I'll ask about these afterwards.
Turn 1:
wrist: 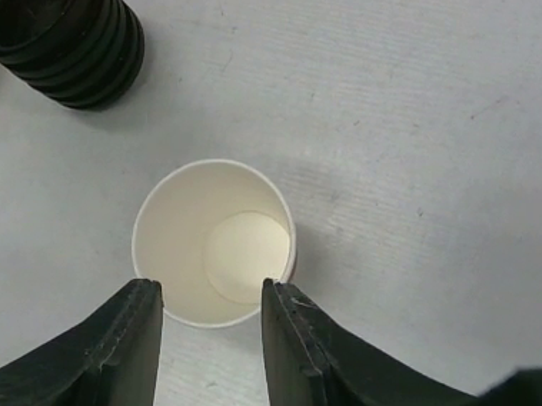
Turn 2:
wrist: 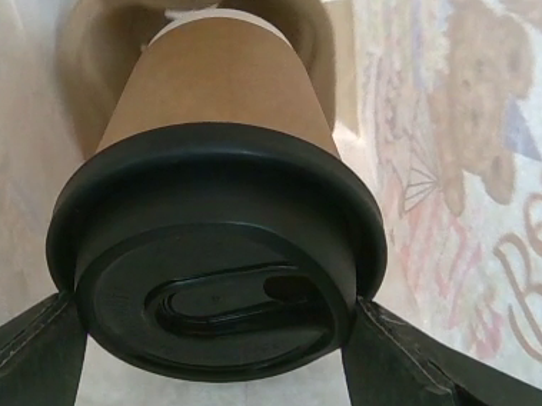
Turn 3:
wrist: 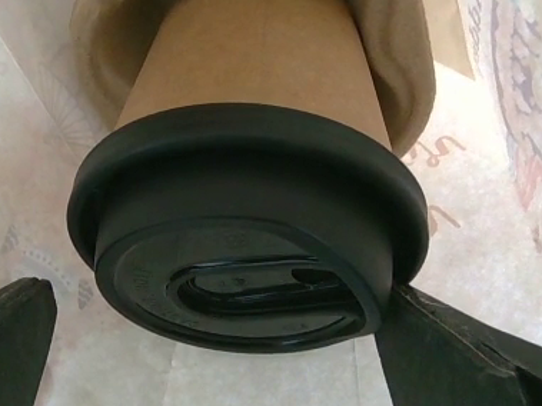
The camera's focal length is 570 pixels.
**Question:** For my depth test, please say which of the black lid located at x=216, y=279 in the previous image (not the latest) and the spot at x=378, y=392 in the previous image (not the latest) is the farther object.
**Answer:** black lid located at x=216, y=279 in the previous image (not the latest)

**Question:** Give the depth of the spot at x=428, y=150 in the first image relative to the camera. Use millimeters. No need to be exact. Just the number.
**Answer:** 364

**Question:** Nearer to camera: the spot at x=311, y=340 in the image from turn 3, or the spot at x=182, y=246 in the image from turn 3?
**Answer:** spot at x=182, y=246 in the image from turn 3

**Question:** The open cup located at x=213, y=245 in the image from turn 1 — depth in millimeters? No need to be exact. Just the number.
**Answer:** 381

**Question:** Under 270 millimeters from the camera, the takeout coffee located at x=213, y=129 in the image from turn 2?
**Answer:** yes

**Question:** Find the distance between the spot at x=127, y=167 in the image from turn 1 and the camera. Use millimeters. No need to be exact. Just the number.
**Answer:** 406

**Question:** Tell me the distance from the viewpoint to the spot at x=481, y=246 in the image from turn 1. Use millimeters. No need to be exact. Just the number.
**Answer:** 347

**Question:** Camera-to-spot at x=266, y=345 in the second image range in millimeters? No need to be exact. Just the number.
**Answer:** 152

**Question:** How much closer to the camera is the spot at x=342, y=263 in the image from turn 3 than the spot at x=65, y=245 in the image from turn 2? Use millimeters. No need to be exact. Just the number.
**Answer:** 25

